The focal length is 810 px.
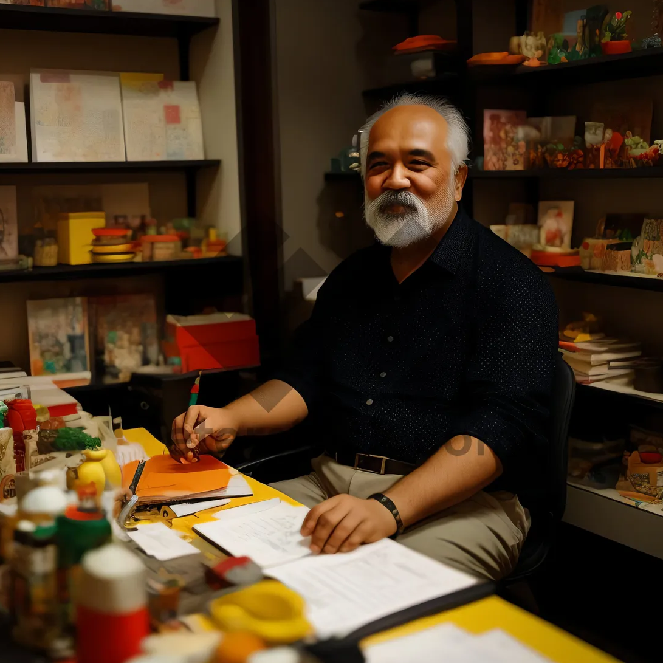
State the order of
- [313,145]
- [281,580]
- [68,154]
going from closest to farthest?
1. [281,580]
2. [68,154]
3. [313,145]

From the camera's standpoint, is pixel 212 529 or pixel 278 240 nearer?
pixel 212 529

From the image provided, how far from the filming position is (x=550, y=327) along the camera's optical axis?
2.01 m

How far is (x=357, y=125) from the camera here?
12.3 feet

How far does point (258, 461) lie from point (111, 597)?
1304mm

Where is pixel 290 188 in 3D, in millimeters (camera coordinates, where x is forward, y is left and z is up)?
(3602, 182, 637)

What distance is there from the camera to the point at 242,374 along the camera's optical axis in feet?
11.2

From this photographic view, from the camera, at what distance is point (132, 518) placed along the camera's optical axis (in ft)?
5.31

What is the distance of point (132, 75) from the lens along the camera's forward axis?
3.23 m

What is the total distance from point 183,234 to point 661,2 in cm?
202

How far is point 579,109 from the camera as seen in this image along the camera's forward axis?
315cm

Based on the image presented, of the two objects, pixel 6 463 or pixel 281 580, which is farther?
pixel 6 463

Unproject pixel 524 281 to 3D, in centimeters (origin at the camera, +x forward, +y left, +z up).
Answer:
(205, -49, 13)

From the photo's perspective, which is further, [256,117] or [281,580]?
[256,117]

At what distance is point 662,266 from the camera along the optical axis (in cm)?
278

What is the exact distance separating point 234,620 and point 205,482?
29.1 inches

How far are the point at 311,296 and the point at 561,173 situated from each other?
112 centimetres

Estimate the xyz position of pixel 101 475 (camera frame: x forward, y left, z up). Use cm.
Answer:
(152, 43, -27)

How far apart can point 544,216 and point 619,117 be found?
0.47 metres

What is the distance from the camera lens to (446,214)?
2.21 m

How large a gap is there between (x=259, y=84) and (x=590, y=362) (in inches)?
68.9

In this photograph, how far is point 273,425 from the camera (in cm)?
228

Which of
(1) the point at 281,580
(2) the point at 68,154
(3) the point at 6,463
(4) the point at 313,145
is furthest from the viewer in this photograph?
(4) the point at 313,145
